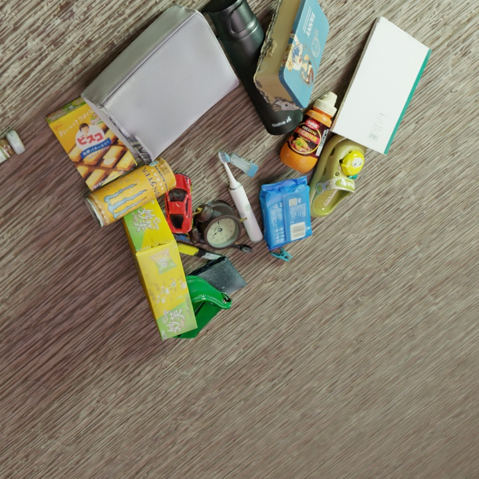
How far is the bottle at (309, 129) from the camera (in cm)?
109.6
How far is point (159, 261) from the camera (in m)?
1.028
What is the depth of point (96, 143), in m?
0.940
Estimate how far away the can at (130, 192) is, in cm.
100.5
